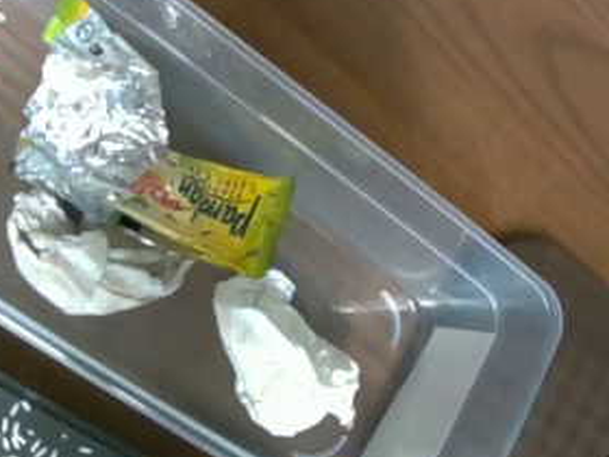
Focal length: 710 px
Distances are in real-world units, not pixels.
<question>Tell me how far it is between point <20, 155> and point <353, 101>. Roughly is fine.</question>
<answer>~18 centimeters</answer>
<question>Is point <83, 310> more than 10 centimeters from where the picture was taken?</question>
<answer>yes</answer>
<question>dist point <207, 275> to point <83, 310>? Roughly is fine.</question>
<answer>Around 7 centimeters, point to point.</answer>
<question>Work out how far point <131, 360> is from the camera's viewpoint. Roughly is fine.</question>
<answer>I'd say 33 centimeters.</answer>
